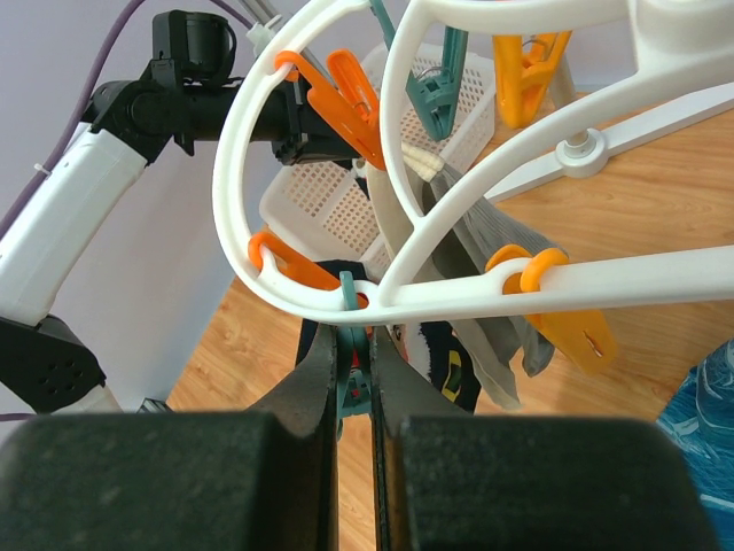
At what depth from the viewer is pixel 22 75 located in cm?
59.3

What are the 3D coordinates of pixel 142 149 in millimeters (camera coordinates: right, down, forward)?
(-208, -117, 418)

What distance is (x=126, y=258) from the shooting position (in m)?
0.76

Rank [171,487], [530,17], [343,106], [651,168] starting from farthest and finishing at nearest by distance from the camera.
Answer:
[651,168] → [343,106] → [530,17] → [171,487]

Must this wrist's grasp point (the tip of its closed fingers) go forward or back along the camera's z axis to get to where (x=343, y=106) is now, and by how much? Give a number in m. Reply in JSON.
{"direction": "forward", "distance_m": 0.022}

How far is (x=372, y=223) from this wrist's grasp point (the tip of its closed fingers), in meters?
0.57

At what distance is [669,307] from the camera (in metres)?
0.45

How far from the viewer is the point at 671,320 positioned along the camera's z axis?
442mm

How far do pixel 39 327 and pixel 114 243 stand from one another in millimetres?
374

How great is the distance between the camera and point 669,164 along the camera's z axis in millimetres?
501

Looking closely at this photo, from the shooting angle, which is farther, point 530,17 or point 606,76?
point 606,76

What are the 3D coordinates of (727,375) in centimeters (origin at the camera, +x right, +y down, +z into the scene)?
(30.7, 8.6, 36.8)

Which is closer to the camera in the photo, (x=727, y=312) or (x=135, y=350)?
(x=727, y=312)

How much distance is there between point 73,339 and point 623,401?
0.54 metres

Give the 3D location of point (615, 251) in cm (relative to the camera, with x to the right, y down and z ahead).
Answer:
(28.6, -2.4, 49.7)

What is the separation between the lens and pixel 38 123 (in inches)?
24.35

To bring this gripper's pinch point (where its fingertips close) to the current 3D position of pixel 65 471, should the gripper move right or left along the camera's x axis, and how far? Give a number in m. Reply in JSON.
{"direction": "left", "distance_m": 0.021}

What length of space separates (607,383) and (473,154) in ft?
1.12

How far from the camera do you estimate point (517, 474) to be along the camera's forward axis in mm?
32

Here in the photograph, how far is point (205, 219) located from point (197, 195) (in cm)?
4.8

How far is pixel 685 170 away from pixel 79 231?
629 millimetres

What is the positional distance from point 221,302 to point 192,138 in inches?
17.83

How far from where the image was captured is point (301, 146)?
49.5cm

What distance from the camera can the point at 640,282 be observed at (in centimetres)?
9.3

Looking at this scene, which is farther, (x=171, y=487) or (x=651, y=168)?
(x=651, y=168)

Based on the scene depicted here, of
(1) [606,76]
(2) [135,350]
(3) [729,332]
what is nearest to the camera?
(3) [729,332]

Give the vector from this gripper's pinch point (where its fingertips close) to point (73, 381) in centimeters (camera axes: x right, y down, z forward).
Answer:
(-26.9, 8.1, 26.2)
